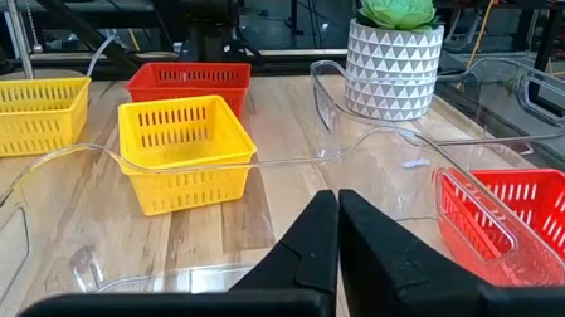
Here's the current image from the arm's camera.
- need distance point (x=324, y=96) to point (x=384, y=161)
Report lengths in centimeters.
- 19.7 cm
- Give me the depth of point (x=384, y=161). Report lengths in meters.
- 0.480 m
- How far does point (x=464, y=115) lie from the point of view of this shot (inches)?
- 24.0 in
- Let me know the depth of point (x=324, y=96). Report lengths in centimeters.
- 63.9 cm
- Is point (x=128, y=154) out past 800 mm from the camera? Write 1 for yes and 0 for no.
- 0
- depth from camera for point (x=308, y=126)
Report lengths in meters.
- 0.561 m
